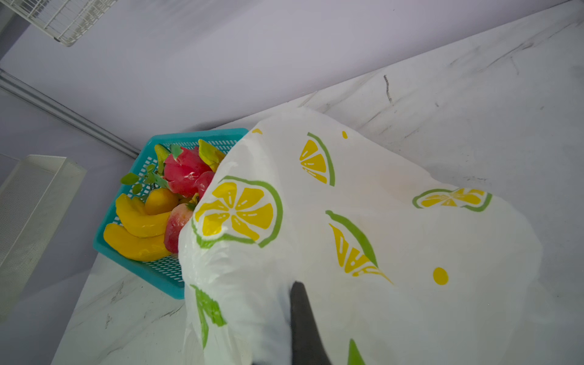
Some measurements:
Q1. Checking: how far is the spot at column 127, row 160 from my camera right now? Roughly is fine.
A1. 30 inches.

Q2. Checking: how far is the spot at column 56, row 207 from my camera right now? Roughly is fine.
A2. 19 inches.

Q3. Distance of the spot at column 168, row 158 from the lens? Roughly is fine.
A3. 15 inches.

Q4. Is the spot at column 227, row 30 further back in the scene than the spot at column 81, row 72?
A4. No.

